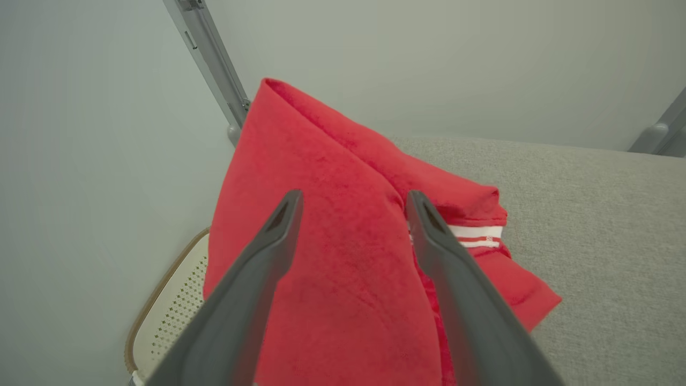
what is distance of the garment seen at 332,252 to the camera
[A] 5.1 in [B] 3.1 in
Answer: A
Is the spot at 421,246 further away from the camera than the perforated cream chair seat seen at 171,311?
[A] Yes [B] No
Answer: B
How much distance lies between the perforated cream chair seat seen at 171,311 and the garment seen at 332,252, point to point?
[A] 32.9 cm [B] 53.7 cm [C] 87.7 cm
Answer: B
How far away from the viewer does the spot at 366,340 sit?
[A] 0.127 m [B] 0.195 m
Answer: A
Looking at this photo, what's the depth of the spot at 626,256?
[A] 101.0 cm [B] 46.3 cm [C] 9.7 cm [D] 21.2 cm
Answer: D
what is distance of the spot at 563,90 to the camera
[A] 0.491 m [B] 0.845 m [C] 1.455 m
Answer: A
